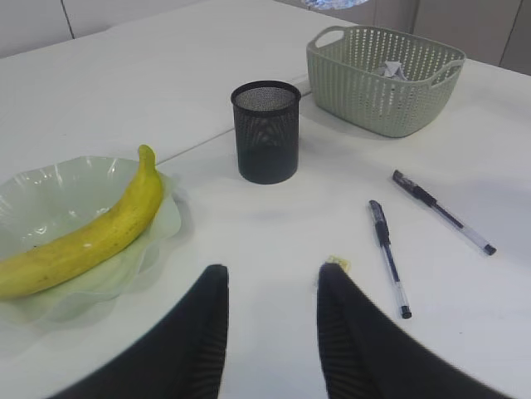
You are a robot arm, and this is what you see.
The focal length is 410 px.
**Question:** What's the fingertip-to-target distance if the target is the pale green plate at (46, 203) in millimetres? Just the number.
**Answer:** 413

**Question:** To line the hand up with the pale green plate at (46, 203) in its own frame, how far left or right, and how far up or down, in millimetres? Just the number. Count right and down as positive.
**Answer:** -246, 108

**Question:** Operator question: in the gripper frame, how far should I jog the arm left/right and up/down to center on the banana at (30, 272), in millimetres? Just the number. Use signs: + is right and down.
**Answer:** -212, 129

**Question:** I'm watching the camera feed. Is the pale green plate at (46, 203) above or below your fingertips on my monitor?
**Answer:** above

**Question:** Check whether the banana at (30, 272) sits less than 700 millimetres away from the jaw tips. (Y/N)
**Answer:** Y

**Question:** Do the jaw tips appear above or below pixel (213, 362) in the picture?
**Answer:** above

